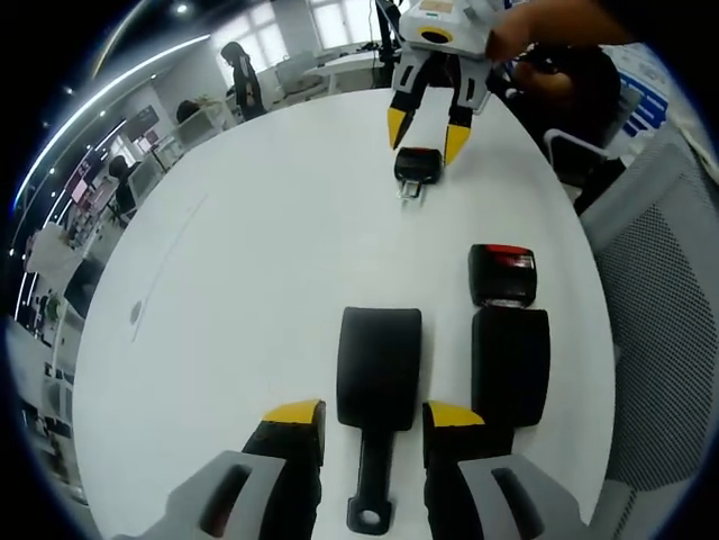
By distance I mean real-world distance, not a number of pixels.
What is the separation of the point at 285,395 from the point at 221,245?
19.7 centimetres

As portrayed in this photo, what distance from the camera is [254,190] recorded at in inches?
11.50

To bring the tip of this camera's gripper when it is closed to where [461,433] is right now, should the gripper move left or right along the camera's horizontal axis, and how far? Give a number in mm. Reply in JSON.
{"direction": "right", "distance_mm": 30}

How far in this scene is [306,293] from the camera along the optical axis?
0.634 feet

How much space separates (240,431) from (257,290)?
0.125 m

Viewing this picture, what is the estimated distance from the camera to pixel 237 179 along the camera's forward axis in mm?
326

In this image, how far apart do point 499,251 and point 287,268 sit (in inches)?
7.00

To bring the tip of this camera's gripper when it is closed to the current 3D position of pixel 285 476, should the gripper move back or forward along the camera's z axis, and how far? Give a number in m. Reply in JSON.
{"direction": "back", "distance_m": 0.065}

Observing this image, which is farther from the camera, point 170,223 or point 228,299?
point 170,223

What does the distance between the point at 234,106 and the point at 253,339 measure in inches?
100.45

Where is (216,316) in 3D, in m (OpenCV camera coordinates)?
(-0.150, 0.028, 0.196)

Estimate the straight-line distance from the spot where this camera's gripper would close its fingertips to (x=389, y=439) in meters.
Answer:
0.035

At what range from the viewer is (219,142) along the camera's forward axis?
20.19 inches

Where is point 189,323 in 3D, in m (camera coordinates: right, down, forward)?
(-0.191, 0.038, 0.197)

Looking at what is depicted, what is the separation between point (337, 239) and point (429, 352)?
0.424 ft

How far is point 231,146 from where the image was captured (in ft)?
1.458

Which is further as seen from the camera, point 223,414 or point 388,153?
point 388,153

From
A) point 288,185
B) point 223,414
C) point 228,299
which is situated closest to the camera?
point 223,414

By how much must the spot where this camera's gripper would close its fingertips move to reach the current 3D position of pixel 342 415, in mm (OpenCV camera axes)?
(-20, 16, 9)

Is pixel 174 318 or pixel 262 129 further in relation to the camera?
pixel 262 129

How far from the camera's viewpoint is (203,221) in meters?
0.287

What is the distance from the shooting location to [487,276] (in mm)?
150

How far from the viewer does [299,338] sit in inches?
6.89

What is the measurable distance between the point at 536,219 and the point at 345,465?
0.896 feet

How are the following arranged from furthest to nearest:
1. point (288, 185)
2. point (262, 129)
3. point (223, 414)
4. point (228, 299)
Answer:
point (262, 129)
point (288, 185)
point (228, 299)
point (223, 414)

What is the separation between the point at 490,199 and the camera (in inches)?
8.53

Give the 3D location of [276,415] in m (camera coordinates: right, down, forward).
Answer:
(-0.039, 0.053, 0.084)
